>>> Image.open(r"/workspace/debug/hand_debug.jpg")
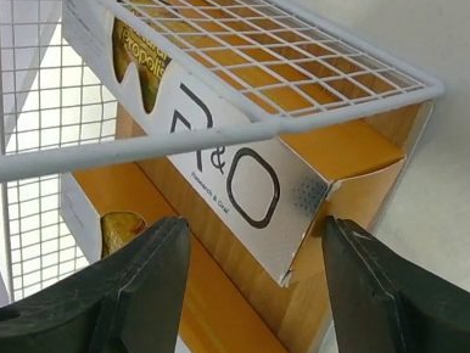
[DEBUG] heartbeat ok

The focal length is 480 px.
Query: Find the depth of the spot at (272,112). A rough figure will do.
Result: approximately 12 cm
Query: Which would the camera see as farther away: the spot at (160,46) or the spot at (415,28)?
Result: the spot at (415,28)
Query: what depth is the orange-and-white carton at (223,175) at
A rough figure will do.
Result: approximately 17 cm
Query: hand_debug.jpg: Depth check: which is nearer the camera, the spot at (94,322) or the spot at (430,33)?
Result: the spot at (94,322)
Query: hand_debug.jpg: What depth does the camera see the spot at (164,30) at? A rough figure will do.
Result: approximately 15 cm
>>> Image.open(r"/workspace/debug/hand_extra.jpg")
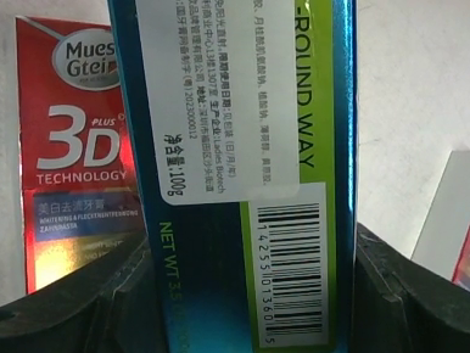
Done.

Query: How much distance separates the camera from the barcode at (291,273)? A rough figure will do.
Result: approximately 11 cm
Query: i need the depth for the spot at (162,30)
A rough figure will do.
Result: approximately 9 cm
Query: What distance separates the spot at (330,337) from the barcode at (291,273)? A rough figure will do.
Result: approximately 2 cm
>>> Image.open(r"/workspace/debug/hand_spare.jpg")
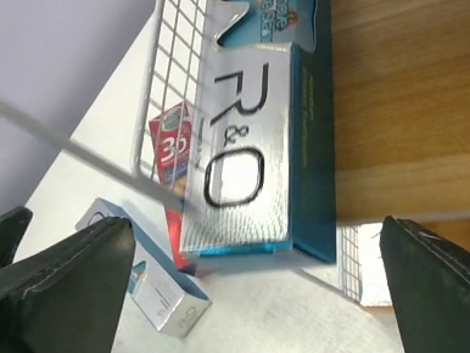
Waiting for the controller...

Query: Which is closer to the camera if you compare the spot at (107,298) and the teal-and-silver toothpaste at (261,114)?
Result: the spot at (107,298)
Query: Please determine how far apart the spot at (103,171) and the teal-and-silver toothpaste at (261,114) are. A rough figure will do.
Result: approximately 6 cm
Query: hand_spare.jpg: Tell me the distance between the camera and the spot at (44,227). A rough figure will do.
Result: approximately 67 cm
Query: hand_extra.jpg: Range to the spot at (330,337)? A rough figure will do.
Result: approximately 12 cm
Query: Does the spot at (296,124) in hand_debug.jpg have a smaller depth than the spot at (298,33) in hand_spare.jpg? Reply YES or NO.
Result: YES
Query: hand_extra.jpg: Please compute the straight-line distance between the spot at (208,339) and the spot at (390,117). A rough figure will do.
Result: approximately 29 cm
